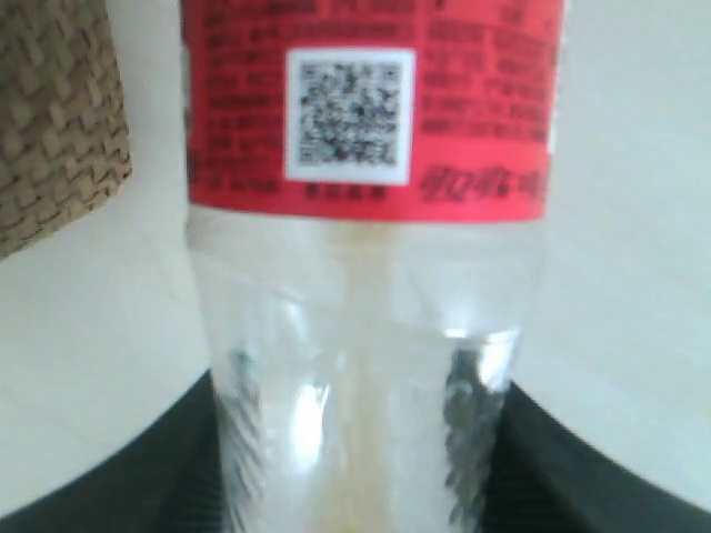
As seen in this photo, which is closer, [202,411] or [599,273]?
[202,411]

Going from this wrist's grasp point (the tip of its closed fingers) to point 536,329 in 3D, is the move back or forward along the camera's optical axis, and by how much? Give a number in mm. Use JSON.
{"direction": "forward", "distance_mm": 47}

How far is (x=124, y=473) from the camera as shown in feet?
0.233

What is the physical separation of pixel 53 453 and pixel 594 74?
0.683 ft

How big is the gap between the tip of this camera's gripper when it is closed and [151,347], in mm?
87

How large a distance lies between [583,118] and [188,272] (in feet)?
0.416

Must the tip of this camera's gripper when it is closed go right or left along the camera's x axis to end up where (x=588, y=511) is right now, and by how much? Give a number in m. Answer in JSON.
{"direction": "right", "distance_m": 0.028}

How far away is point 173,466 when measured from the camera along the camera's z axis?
0.239ft

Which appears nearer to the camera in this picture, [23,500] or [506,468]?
[506,468]

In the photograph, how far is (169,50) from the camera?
164 mm

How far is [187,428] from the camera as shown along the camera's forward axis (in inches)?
3.29

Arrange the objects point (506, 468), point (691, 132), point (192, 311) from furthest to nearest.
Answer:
point (192, 311) > point (691, 132) > point (506, 468)

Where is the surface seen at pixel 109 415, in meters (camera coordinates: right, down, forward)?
(-0.081, 0.057, 0.183)

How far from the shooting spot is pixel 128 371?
0.591ft

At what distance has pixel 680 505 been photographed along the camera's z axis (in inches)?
2.60

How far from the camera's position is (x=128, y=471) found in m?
0.072

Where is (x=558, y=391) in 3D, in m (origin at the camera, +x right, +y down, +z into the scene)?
(0.063, 0.045, 0.170)

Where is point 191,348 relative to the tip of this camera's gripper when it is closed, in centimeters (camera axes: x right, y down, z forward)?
(-5.2, 0.2, 5.7)

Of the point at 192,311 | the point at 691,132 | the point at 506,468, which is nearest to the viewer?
the point at 506,468

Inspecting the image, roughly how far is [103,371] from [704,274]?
188mm

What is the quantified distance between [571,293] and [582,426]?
42 mm

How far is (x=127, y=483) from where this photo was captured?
6.9cm

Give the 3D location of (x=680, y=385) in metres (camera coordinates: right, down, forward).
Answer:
(0.098, 0.043, 0.166)

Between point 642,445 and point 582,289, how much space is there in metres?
0.053

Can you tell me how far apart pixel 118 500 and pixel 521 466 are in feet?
0.172

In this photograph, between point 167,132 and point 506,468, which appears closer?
point 506,468

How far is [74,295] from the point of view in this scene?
7.00 inches
